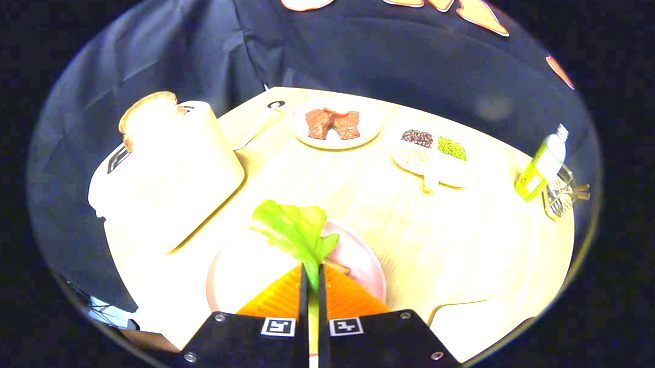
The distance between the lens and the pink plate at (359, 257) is 20 cm.
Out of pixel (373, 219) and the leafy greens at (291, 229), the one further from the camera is pixel (373, 219).
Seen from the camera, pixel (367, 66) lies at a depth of 55 cm.
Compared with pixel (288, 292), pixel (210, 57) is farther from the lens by 50 cm.
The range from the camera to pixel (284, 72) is 84 cm.
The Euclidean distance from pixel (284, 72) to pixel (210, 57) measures 40 cm.
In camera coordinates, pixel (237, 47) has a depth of 63 cm.
